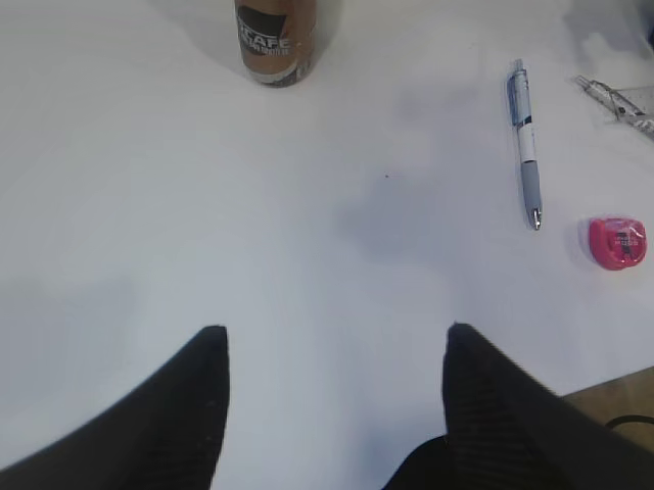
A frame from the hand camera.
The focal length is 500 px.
Operator: Camera distance of the brown coffee bottle?
Options: 71.2 cm | 48.9 cm | 103.6 cm | 33.6 cm
Robot: 33.6 cm
Operator: How far should the fingers shift up or down, in the wrist frame, to be in line with the pen @ (518,84)?
Options: down: 3.4 cm | up: 3.4 cm
Robot: up: 3.4 cm
Operator: Determine the axial distance between the fingertips and the pen @ (518,84).
Options: 55.9 cm | 33.4 cm | 93.5 cm | 20.0 cm
Robot: 33.4 cm
Operator: What's the sideways correction so the jaws line up with the brown coffee bottle?
Options: left: 3.8 cm | right: 3.8 cm
Robot: left: 3.8 cm
Operator: Should the end effector go left or right so it's aligned with the pen @ (518,84)?
Options: right | left
Robot: right
